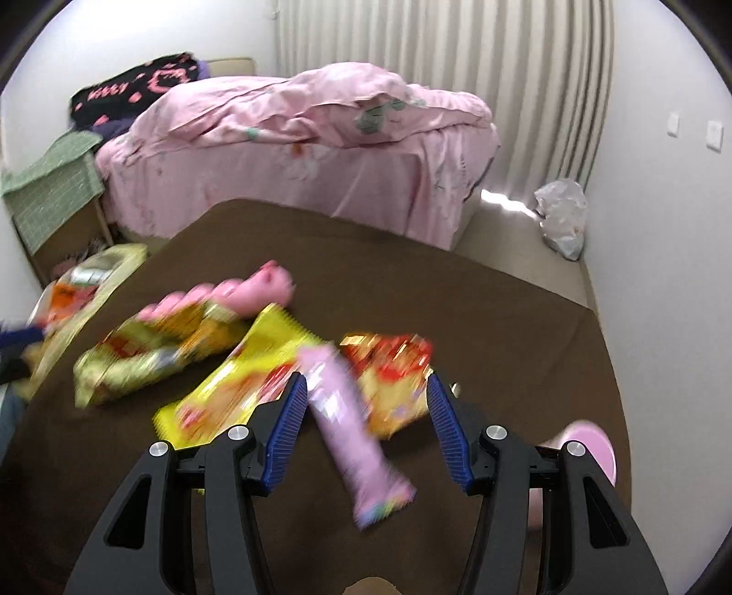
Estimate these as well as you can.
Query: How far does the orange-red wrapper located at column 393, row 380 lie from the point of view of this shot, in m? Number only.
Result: 0.172
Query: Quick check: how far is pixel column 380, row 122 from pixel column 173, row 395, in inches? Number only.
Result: 13.5
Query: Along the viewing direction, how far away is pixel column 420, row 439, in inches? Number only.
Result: 6.5
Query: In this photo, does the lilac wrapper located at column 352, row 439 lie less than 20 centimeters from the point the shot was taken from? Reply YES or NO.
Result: YES
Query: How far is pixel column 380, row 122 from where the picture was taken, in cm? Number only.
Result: 28.5
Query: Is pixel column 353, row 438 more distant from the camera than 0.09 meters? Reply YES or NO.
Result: YES
